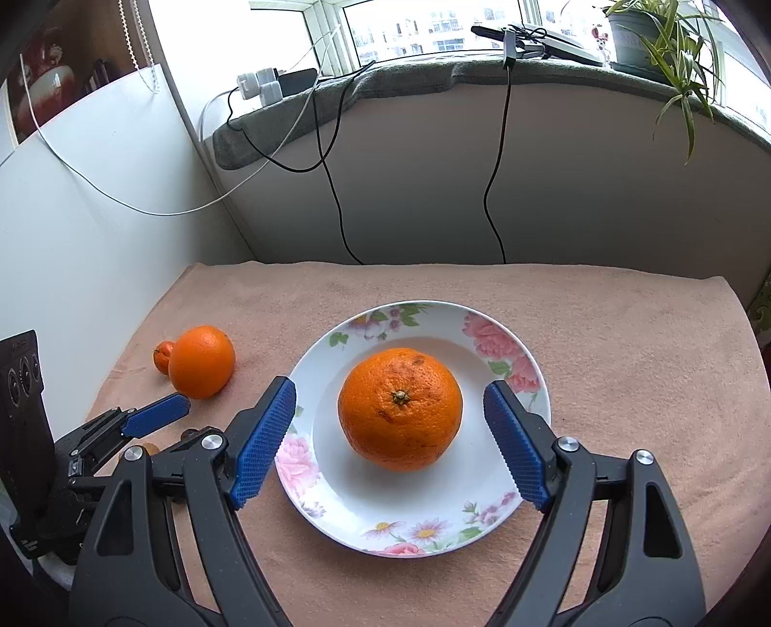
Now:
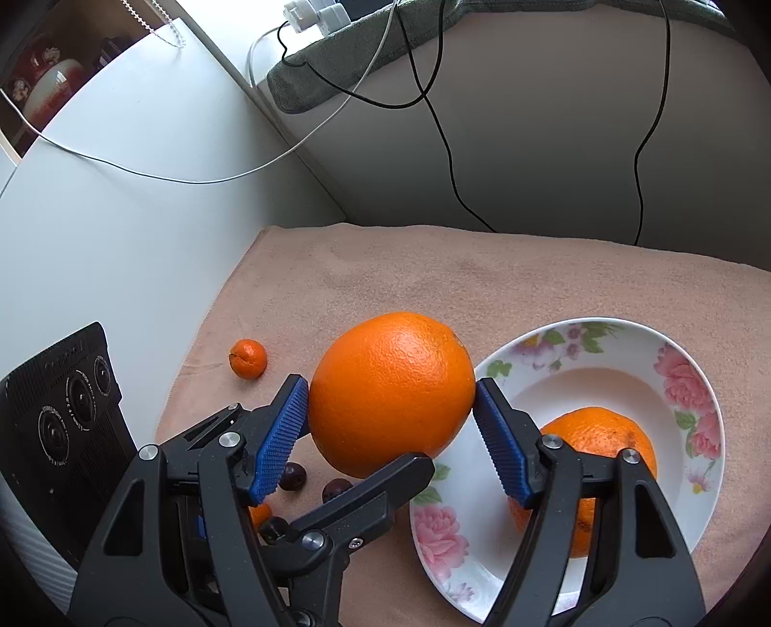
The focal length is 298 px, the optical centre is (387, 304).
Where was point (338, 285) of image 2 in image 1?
[242, 304]
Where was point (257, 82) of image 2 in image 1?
[204, 138]
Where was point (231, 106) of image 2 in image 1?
[182, 155]
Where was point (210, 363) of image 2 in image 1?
[135, 368]
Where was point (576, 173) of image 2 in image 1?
[439, 222]
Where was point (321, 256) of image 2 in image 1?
[232, 284]
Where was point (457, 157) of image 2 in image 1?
[346, 214]
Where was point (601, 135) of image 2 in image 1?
[457, 189]
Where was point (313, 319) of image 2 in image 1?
[221, 328]
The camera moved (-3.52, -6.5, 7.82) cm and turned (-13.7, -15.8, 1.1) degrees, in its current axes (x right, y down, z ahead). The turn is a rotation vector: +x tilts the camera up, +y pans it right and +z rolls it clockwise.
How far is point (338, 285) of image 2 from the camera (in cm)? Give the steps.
Same point in image 1: (242, 304)
Lens distortion: too large to triangulate
Depth ≈ 28.6 cm
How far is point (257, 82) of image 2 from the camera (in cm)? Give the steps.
Same point in image 1: (204, 138)
Lens distortion: too large to triangulate
Depth ≈ 33.0 cm
